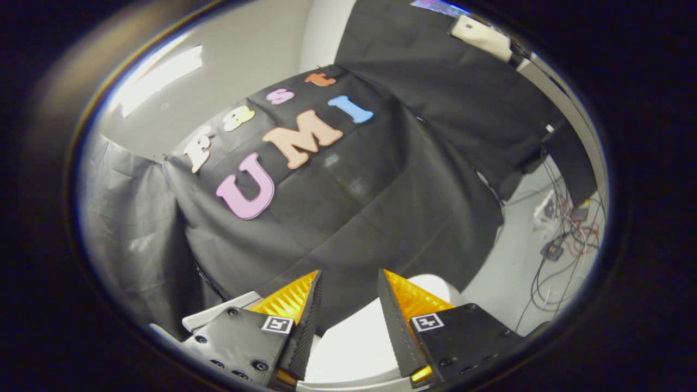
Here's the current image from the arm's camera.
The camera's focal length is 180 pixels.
Question: What's the depth to the black cloth wall at pixel x=381, y=207 in m? Answer in JSON.
Answer: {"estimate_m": 0.779}

Question: Which is the far one, the spot at pixel x=252, y=227 or the spot at pixel x=219, y=116? Answer in JSON.
Answer: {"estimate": "spot at pixel x=219, y=116"}

Question: The spot at pixel x=402, y=96 and the spot at pixel x=420, y=198: which one is nearer to the camera? Answer in JSON.
Answer: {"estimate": "spot at pixel x=420, y=198"}

Question: Guess how far the spot at pixel x=258, y=222 is from the lens. I need it in m. Answer in JSON.
Answer: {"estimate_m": 0.717}

Question: Of the spot at pixel x=370, y=164 and the spot at pixel x=333, y=258, which sits deeper in the scene? Answer in JSON.
Answer: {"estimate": "spot at pixel x=370, y=164"}

Question: Based on this photo, what's the distance between the spot at pixel x=252, y=227 and the spot at pixel x=258, y=222 in m? Answer in JSON.
Answer: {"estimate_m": 0.039}

Question: How far apart, point to point, are the black cloth wall at pixel x=381, y=207 and the spot at pixel x=420, y=198 in m? Answer in JSON.
Answer: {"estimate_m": 0.203}

Question: Distance between the spot at pixel x=370, y=164 and the spot at pixel x=402, y=96 please
I need it in m. Answer in JSON.
Answer: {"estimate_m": 0.759}

